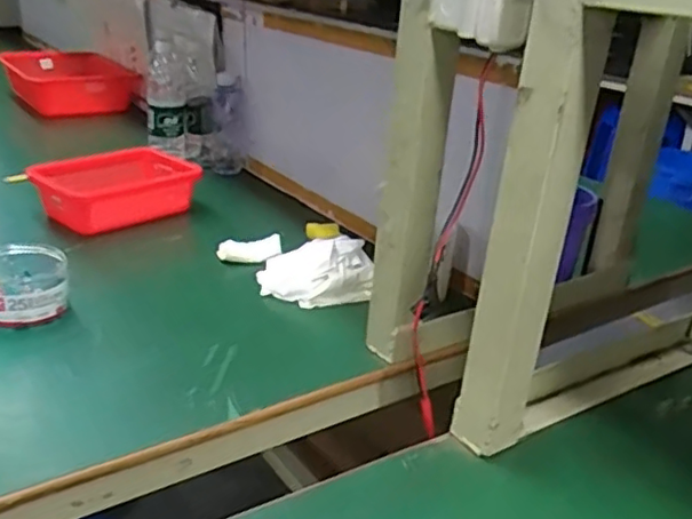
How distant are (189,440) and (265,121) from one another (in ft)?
2.773

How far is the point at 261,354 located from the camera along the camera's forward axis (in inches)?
29.24

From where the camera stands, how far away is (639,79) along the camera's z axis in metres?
0.875

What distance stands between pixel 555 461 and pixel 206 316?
405mm

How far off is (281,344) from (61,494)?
29.9cm

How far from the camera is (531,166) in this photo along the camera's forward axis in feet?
1.682

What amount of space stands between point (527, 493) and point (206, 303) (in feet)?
1.403

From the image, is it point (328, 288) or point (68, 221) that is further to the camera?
point (68, 221)

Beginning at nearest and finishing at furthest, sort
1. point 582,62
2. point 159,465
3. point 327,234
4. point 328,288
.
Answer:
point 582,62, point 159,465, point 328,288, point 327,234

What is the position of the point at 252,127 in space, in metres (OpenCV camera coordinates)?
(-0.180, -0.253, 1.329)

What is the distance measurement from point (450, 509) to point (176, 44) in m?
1.054

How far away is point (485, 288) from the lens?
570mm

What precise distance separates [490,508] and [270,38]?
0.886 metres

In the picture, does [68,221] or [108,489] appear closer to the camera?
[108,489]

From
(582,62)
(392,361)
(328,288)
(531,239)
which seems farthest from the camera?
(328,288)

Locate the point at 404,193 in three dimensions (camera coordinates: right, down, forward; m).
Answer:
(0.057, -0.064, 0.683)

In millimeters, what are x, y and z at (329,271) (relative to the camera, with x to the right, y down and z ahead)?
(-20, 15, 850)

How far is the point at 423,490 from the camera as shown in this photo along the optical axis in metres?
0.563

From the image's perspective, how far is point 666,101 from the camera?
0.877 m

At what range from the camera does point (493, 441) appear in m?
0.603

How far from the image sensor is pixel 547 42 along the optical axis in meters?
0.490

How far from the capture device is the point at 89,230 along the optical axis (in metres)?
1.037

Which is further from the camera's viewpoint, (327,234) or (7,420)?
(327,234)
